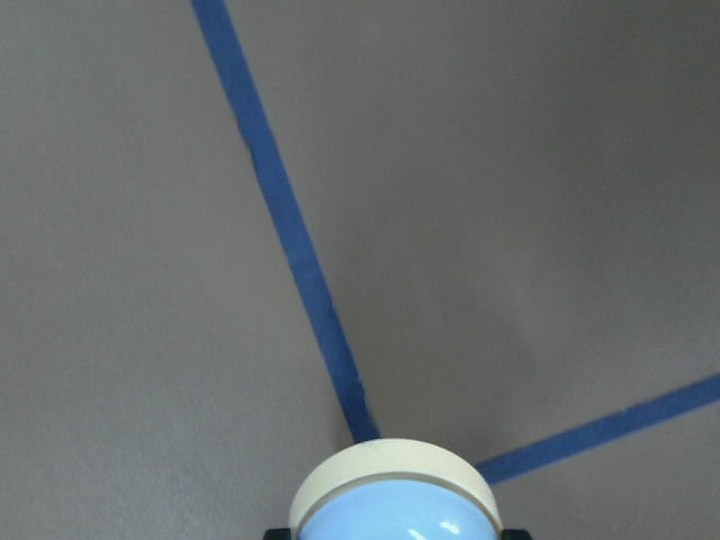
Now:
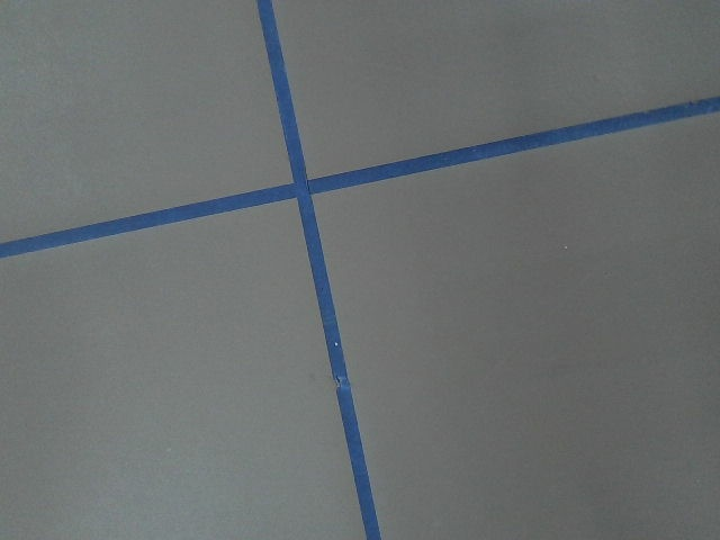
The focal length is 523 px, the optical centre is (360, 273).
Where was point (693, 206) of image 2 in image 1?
out of view
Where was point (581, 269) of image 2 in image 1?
out of view
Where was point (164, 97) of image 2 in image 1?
out of view
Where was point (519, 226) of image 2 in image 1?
out of view
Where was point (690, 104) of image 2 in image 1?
out of view
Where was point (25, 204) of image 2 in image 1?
out of view
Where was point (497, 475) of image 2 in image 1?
[445, 162]
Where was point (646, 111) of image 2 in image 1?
out of view
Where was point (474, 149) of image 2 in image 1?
out of view
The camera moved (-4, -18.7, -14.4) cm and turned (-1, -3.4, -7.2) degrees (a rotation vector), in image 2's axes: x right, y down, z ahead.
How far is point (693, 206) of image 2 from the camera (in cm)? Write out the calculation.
In image 1: out of view, so can't triangulate
Depth ≈ 35.3 cm
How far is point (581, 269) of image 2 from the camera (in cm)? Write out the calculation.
In image 1: out of view, so can't triangulate
Depth ≈ 35.8 cm
